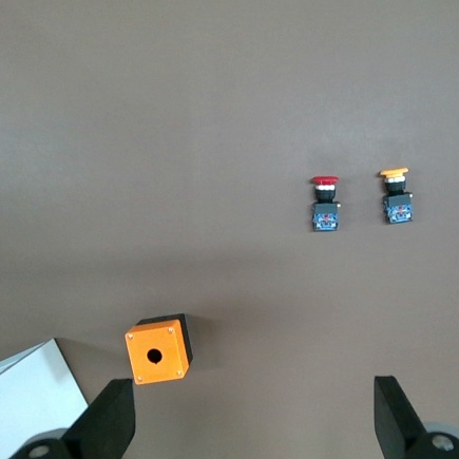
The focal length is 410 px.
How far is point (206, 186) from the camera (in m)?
0.611
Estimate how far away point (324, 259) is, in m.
0.623
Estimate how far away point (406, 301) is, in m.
0.630
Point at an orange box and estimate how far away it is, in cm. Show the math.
Position in the image: (157, 342)
Edge pixels: (129, 354), (190, 344)
Apparent size = √((190 - 129)² + (354 - 344)²) = 62 px
Real size ≈ 8.8 cm
Distance from the camera = focal length · real size / apparent size = 410 · 8.8 / 62 = 58.2 cm
